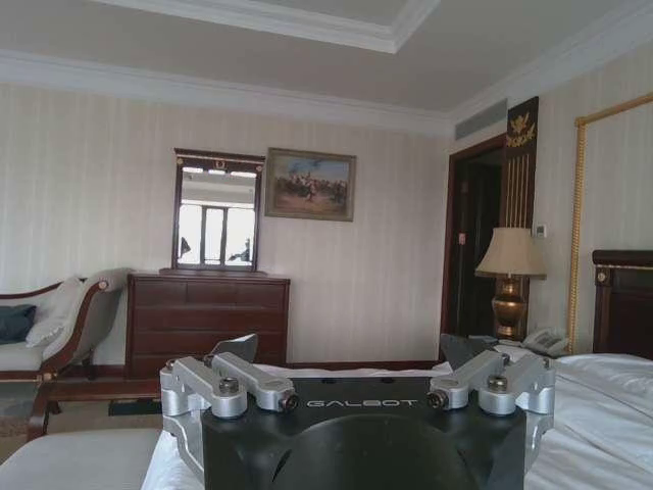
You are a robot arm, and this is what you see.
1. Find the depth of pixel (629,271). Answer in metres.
2.03
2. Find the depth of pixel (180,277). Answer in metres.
2.90
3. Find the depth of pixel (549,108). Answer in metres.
2.68
